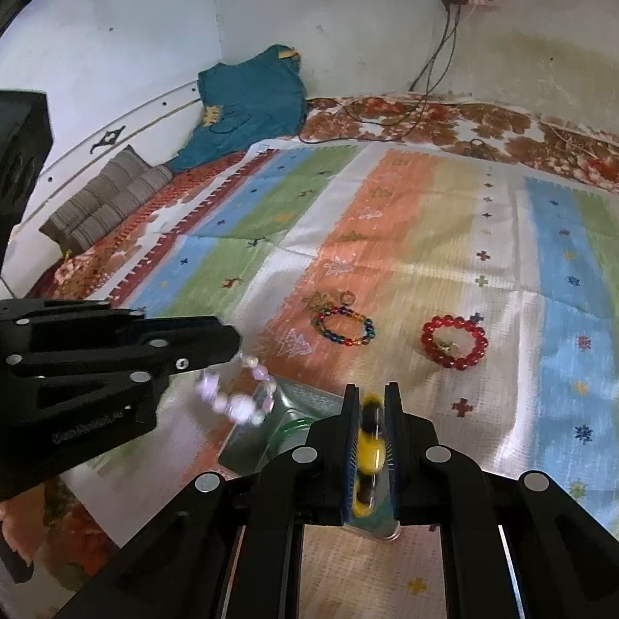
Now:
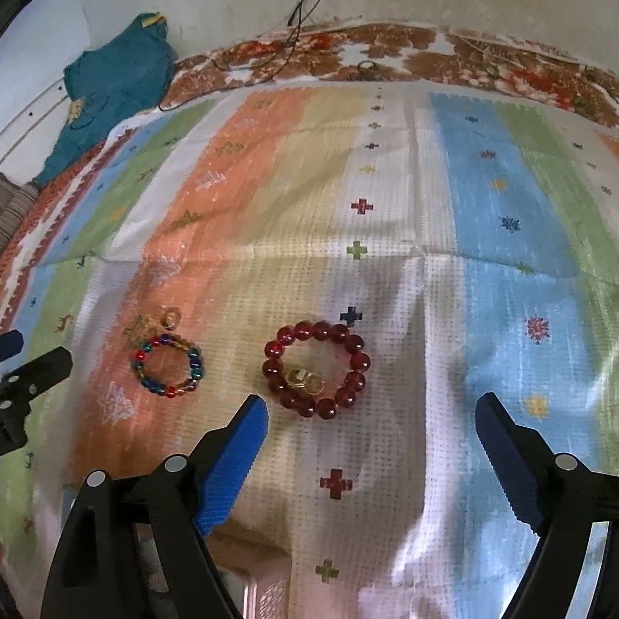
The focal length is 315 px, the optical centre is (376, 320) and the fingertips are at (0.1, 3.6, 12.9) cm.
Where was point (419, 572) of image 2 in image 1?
[508, 466]
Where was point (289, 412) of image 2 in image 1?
[435, 364]
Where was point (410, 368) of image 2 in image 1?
[510, 351]
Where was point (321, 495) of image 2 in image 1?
[452, 413]
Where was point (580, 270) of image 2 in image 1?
[615, 315]
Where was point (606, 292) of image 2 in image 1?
out of view
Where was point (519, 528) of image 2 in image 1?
[567, 456]
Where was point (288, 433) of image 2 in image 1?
[434, 376]
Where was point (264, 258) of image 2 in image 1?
[421, 275]
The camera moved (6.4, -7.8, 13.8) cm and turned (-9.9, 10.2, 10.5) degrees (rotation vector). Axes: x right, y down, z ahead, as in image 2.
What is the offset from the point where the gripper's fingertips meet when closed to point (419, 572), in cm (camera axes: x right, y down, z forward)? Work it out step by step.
Same point in image 1: (508, 466)
Lens distortion: too large to triangulate
Depth ≈ 13.6 cm
Right of the camera ≈ 2.5 cm
Down from the camera ≈ 14.4 cm
Offset = (right, down, depth) - fingertips = (2.5, 14.4, 13.6) - (0.1, 3.6, 12.9) = (2.4, 10.8, 0.7) cm
Between the fingers? no
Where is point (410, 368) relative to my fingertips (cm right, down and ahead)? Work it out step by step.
Same point in image 1: (510, 351)
Lens distortion: small
Without the rotation = (510, 351) rotated by (9.9, -10.2, -10.5) degrees = (447, 278)
Parallax in y = 278 - 368 = -90 px
Pixels from centre = 278 - 320 = -42 px
Depth = (focal length × move down - pixels from centre × move ahead) / parallax = (315 × (-7.8) - (-42) × 13.8) / (-90) = (-2457 - (-579.6)) / (-90) = -1877.4 / (-90) = 20.9 cm
Right of the camera = (x - centre x) × depth / focal length = (410 - 376) × 20.9 / 315 = 2.3 cm
Down from the camera = (y - centre y) × depth / focal length = (368 - 320) × 20.9 / 315 = 3.2 cm
Offset = (right, down, depth) - fingertips = (2.3, 3.2, 20.9) - (0.1, 3.6, 12.9) = (2.2, -0.4, 8.0) cm
Between the fingers? no
